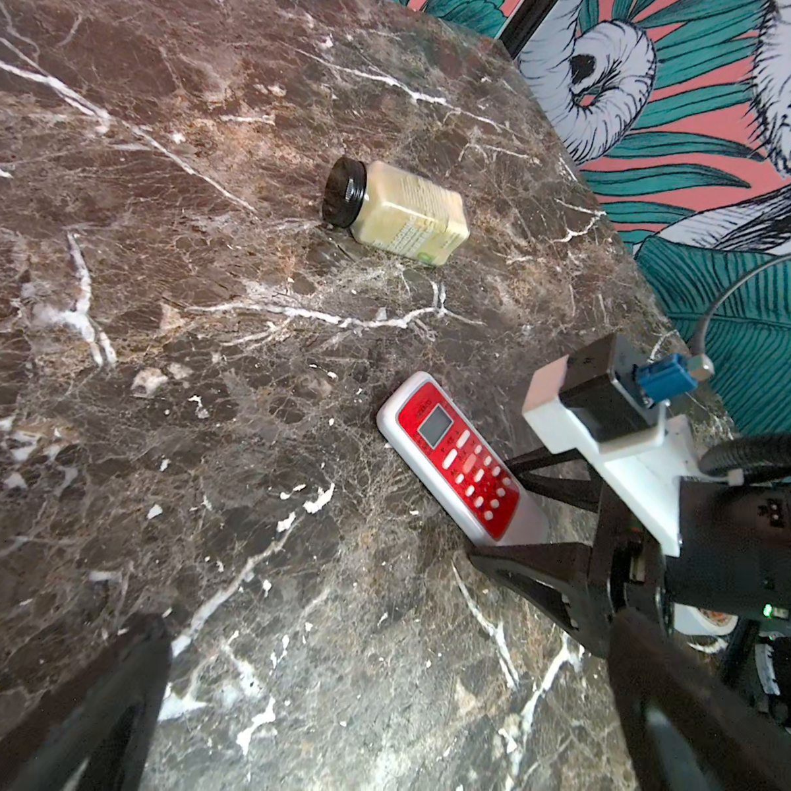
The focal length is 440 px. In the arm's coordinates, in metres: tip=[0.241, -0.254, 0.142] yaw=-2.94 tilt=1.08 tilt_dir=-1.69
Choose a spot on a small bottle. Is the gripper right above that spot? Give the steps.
Small bottle: at (395, 209)
Going straight down, the gripper lands at: (224, 650)
Error right in the image ≈ 0.061 m
Error up in the image ≈ 0.247 m
Image right, in the arm's axes = (cos(yaw), sin(yaw)) = (cos(-2.94), sin(-2.94)) = (-0.980, -0.200)
Image up, in the arm's axes = (-sin(yaw), cos(yaw)) = (0.200, -0.980)
Move = error right × image right + error up × image up = 0.061 × (-0.980, -0.200) + 0.247 × (0.200, -0.980) = (-0.010, -0.254) m
Goal = tip + move = (0.241, -0.254) + (-0.010, -0.254) = (0.231, -0.508) m
Length of the move = √((-0.010)² + (-0.254)²) = 0.254 m
Lined up (within 0.02 m)? 0.254 ≥ 0.02, so no
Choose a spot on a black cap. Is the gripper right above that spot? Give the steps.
Black cap: at (347, 179)
Going straight down, the gripper lands at: (224, 650)
Error right in the image ≈ 0.024 m
Error up in the image ≈ 0.252 m
Image right, in the arm's axes = (cos(yaw), sin(yaw)) = (cos(-2.94), sin(-2.94)) = (-0.980, -0.200)
Image up, in the arm's axes = (-sin(yaw), cos(yaw)) = (0.200, -0.980)
Move = error right × image right + error up × image up = 0.024 × (-0.980, -0.200) + 0.252 × (0.200, -0.980) = (0.027, -0.252) m
Goal = tip + move = (0.241, -0.254) + (0.027, -0.252) = (0.268, -0.506) m
Length of the move = √(0.027² + (-0.252)²) = 0.253 m
Lined up (within 0.02 m)? 0.253 ≥ 0.02, so no
